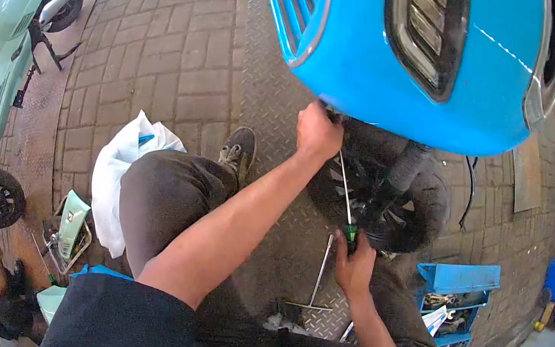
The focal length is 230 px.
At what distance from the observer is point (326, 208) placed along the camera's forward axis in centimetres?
77.2

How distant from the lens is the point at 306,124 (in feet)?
1.25

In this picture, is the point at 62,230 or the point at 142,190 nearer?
the point at 142,190

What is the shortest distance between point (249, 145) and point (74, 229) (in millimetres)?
803

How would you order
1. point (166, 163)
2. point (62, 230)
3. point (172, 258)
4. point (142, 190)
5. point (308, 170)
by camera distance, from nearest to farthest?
point (172, 258), point (142, 190), point (166, 163), point (308, 170), point (62, 230)

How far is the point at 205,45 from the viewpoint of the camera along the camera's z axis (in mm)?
816

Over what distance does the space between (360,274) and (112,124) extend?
1.01m

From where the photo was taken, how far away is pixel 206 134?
0.81 metres

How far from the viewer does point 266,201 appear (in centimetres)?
28.2

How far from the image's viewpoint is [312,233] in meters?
0.78

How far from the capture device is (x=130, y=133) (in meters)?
0.68

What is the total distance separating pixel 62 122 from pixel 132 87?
0.44 m

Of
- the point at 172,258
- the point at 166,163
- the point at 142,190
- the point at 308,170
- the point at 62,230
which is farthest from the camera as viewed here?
the point at 62,230

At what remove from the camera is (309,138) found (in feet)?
1.19

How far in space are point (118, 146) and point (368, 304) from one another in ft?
2.63

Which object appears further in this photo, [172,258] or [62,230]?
[62,230]

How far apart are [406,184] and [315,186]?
0.42 m

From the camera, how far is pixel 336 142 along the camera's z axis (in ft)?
1.22

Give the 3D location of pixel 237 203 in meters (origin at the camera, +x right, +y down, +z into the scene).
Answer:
(-0.047, 0.035, 0.273)

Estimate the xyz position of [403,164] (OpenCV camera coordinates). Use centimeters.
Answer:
(20.3, -1.3, 33.6)

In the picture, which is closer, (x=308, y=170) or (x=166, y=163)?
(x=166, y=163)

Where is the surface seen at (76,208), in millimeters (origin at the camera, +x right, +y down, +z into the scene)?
(-788, 141, 666)

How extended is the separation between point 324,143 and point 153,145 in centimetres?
65.9
